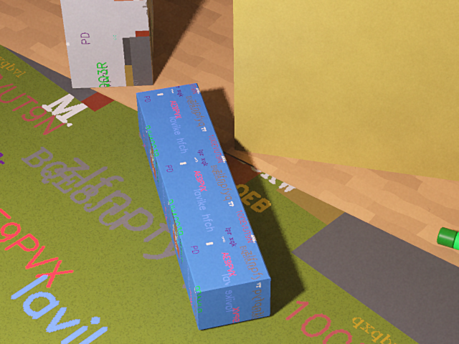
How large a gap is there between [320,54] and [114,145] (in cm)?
16.9

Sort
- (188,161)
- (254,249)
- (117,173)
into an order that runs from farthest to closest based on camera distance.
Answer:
(117,173)
(188,161)
(254,249)

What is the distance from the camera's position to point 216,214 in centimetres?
66.4

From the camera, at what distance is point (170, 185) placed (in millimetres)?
683

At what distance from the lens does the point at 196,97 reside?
748 mm

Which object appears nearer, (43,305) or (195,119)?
(43,305)

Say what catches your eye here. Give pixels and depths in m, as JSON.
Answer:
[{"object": "box", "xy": [202, 208], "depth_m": 0.667}]

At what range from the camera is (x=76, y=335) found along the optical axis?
642mm

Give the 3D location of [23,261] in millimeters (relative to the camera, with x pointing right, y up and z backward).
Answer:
(-130, -57, -686)

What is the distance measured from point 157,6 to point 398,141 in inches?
10.55

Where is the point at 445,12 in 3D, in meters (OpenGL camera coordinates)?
(0.128, 0.095, -0.649)

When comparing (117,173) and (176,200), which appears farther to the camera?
(117,173)

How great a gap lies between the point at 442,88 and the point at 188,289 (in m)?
0.20

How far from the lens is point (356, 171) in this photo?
0.74 meters

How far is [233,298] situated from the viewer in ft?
2.07

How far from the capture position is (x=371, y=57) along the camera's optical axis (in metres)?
0.68

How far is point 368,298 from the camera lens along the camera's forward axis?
66.1 cm
